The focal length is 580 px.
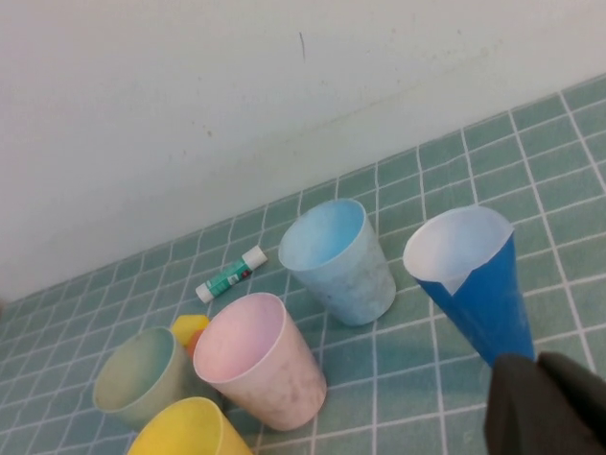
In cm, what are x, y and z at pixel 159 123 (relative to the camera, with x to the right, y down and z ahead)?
(-16.4, -11.9, 66.6)

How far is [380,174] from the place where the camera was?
65.4 cm

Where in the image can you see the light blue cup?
[337,251]

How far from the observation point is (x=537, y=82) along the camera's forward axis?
59.4cm

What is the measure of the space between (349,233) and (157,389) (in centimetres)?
19.7

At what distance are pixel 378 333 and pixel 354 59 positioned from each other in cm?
28.3

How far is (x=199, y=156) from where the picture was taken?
693 mm

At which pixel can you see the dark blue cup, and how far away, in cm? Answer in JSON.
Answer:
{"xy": [476, 283], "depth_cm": 30.0}

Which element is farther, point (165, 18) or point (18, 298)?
point (18, 298)

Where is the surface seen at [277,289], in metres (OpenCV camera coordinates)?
(-0.026, 0.064, 0.595)

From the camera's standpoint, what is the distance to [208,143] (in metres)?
0.679

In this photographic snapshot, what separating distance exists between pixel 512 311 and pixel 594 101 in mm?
326

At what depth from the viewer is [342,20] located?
0.567 metres

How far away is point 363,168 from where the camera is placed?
67.8cm

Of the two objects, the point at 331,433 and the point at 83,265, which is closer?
the point at 331,433

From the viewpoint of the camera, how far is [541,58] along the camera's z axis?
57.8cm

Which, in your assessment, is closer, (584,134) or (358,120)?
(584,134)

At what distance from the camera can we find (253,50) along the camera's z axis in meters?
0.596

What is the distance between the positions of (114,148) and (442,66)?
38.7cm
